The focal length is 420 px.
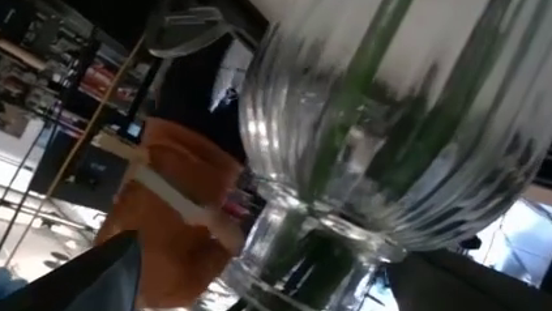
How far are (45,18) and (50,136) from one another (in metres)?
0.831

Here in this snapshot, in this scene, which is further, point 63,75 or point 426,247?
point 63,75

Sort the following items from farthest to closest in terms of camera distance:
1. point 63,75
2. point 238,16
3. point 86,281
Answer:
1. point 63,75
2. point 238,16
3. point 86,281

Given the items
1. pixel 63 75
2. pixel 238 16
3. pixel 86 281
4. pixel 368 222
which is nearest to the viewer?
pixel 86 281

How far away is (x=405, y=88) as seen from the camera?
88mm

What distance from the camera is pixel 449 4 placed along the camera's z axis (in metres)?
0.090

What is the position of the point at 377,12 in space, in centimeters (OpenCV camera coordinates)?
(2.0, -2.9, 9.0)

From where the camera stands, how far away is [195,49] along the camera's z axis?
26.6cm

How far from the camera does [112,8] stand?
1.919 meters

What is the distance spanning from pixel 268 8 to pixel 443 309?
0.213 m

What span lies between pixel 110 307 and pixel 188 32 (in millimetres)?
220

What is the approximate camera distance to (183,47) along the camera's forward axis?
0.884ft

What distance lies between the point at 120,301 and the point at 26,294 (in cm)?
2.4

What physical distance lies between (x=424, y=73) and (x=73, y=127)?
296.3cm

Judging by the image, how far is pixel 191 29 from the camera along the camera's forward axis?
26.9cm

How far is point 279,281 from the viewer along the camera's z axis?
0.098 m

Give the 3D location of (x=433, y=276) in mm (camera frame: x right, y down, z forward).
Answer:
(32, 25, 89)

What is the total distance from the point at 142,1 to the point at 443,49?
2.161 metres

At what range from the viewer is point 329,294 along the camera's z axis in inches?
3.87

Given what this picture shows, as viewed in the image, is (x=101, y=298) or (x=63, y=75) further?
(x=63, y=75)

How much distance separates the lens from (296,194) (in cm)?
9.8

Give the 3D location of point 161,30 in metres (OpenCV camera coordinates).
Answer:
(-0.080, -0.086, 0.292)

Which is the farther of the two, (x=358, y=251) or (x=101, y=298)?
(x=358, y=251)
